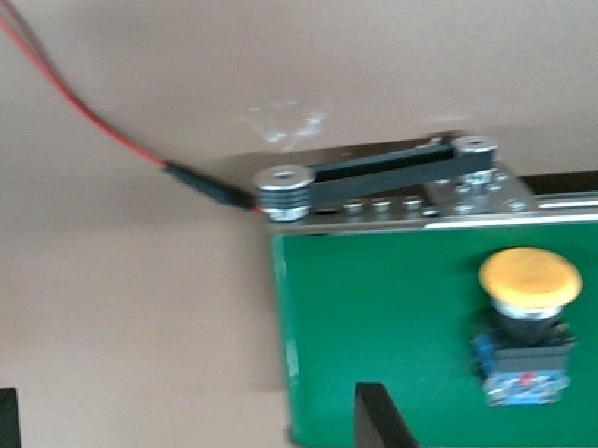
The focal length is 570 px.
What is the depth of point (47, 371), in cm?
43.5
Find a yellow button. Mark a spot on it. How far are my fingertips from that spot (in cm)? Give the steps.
Where the fingertips would meet: at (190, 398), depth ≈ 16.4 cm
Yellow button: at (529, 278), depth ≈ 26.4 cm
Ahead = object depth − fingertip depth = 26.4 − 16.4 = 10.0 cm
Right of the fingertips ≈ 15.3 cm
Down from the fingertips ≈ -1.8 cm
Total distance = √(ahead² + right² + down²) = √(10.0² + 15.3² + (-1.8)²) = 18.4 cm
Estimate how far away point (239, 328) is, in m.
0.397
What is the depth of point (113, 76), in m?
0.333
